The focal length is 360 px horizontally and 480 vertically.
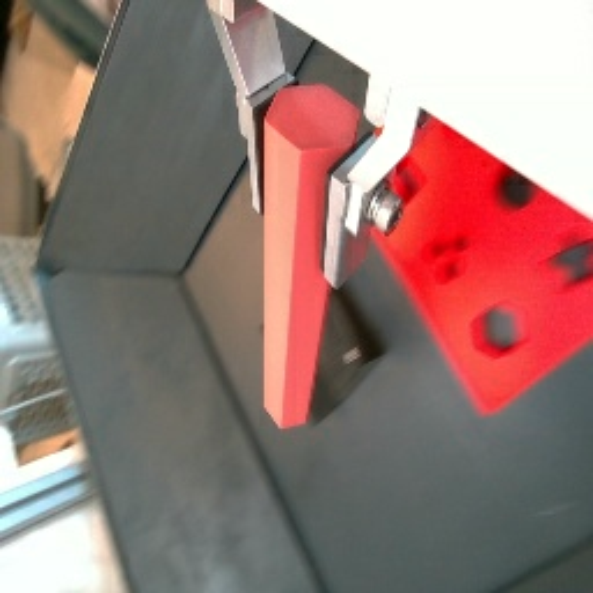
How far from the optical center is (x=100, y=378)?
550 millimetres

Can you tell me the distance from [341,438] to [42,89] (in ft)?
9.00

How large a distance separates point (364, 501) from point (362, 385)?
0.11 metres

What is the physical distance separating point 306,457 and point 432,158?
31.9 cm

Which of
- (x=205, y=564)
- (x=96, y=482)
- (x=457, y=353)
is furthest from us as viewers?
(x=96, y=482)

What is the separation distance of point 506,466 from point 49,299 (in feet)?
2.18

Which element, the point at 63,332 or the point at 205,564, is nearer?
the point at 205,564

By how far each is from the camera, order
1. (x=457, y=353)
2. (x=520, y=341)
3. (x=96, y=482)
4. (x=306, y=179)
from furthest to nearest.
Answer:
(x=96, y=482)
(x=457, y=353)
(x=520, y=341)
(x=306, y=179)

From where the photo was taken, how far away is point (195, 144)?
20.55 inches

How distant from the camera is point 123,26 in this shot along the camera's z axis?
18.16 inches

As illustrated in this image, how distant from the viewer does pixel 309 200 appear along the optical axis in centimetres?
12.8

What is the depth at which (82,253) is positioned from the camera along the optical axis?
1.990 feet

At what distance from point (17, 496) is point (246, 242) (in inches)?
16.11

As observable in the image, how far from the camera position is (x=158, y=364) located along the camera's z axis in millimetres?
564

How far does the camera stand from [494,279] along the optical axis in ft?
1.04

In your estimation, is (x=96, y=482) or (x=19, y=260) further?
(x=19, y=260)

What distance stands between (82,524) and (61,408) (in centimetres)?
88.6

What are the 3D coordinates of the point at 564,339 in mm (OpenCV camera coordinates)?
(221, 26, 289)

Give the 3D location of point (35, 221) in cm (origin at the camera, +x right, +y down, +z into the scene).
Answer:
(-137.9, -30.7, 194.4)

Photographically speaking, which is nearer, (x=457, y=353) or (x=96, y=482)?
(x=457, y=353)

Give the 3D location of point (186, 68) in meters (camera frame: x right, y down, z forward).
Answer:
(-0.138, -0.229, 0.480)

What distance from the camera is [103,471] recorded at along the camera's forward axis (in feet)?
1.66

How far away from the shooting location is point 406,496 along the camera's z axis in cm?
41.3
